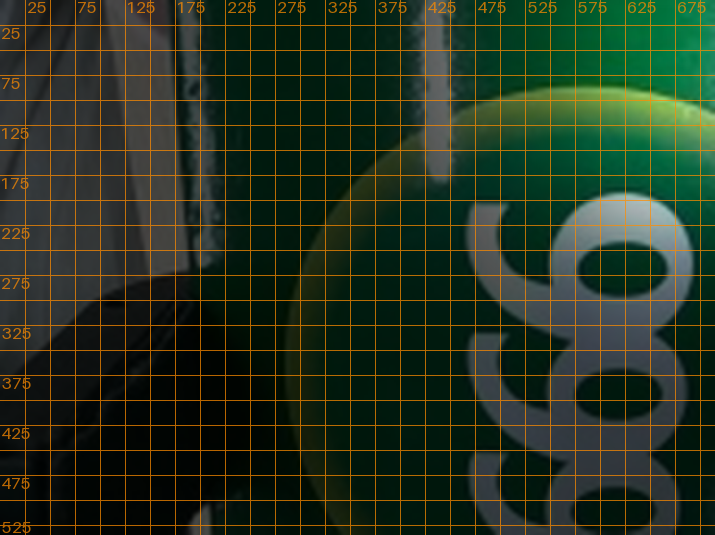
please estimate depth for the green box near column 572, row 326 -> 81 millimeters
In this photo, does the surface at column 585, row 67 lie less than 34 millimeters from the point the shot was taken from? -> No
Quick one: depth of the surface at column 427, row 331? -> 83 millimeters
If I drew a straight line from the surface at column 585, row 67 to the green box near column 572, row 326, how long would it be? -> 22 millimeters
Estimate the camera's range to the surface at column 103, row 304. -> 94 millimeters
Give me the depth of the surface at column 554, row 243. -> 79 millimeters
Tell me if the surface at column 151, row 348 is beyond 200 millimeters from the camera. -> No
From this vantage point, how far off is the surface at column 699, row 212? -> 77 millimeters
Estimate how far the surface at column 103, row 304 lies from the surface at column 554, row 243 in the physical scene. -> 43 millimeters
